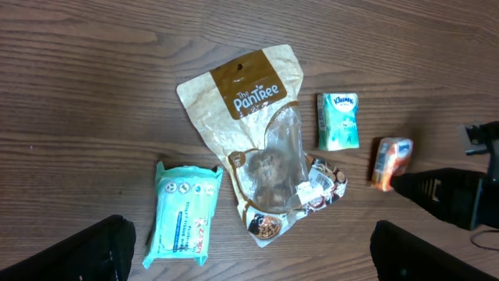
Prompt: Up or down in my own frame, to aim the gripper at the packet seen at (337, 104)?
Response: down

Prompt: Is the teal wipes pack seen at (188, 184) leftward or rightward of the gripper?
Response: left

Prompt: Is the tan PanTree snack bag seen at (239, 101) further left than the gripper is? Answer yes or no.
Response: yes

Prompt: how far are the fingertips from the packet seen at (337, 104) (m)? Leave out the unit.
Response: 0.266

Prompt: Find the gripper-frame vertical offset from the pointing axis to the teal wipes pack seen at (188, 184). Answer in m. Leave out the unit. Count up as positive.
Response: -0.102

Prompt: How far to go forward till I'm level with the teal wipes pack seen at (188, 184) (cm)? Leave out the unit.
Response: 17.1

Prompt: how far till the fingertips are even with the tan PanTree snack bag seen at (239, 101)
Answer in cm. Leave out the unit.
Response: 20.5

